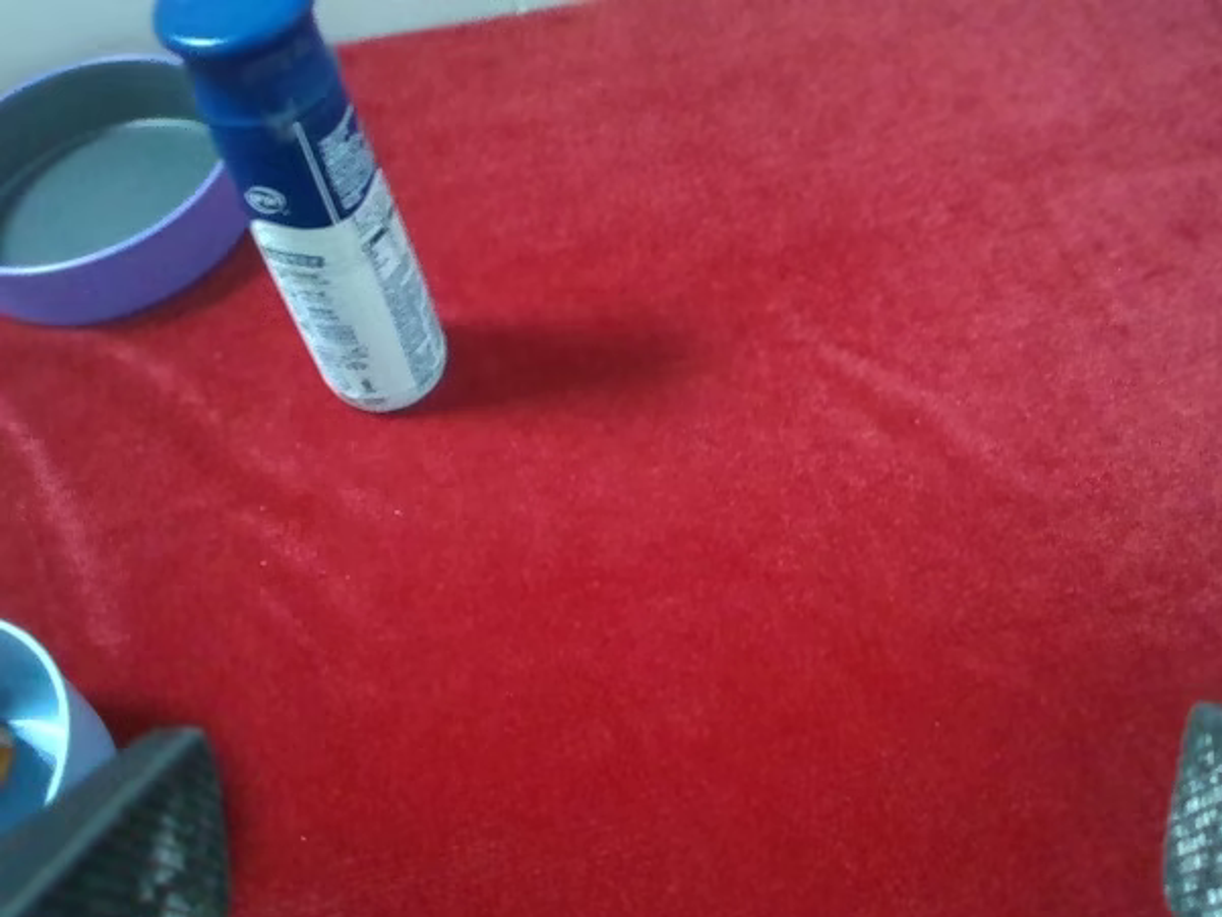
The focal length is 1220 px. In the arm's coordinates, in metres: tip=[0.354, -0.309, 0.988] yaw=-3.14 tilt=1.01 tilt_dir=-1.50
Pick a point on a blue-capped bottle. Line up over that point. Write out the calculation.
Blue-capped bottle: pixel (316, 206)
Going straight down, the gripper lands: below the image
Offset right in the image ≈ -0.130 m
Offset up in the image ≈ 0.268 m
Image right, in the arm's axes = (cos(yaw), sin(yaw)) = (cos(-3.14), sin(-3.14)) = (-1.000, -0.002)
Image up, in the arm's axes = (-sin(yaw), cos(yaw)) = (0.002, -1.000)
Move = offset right × image right + offset up × image up = -0.130 × (-1.000, -0.002) + 0.268 × (0.002, -1.000) = (0.131, -0.268) m
Target = tip + move = (0.354, -0.309) + (0.131, -0.268) = (0.485, -0.577) m
Distance to move = √(0.131² + (-0.268)²) = 0.298 m
Lined up before moving (within 0.02 m)? 0.298 ≥ 0.02, so no
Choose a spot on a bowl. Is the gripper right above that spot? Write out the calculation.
Bowl: pixel (35, 710)
Going straight down, the gripper lands: below the image
Offset right in the image ≈ -0.241 m
Offset up in the image ≈ 0.140 m
Image right, in the arm's axes = (cos(yaw), sin(yaw)) = (cos(-3.14), sin(-3.14)) = (-1.000, -0.002)
Image up, in the arm's axes = (-sin(yaw), cos(yaw)) = (0.002, -1.000)
Move = offset right × image right + offset up × image up = -0.241 × (-1.000, -0.002) + 0.140 × (0.002, -1.000) = (0.241, -0.140) m
Target = tip + move = (0.354, -0.309) + (0.241, -0.140) = (0.595, -0.449) m
Distance to move = √(0.241² + (-0.140)²) = 0.279 m
Lined up (within 0.02 m)? 0.279 ≥ 0.02, so no
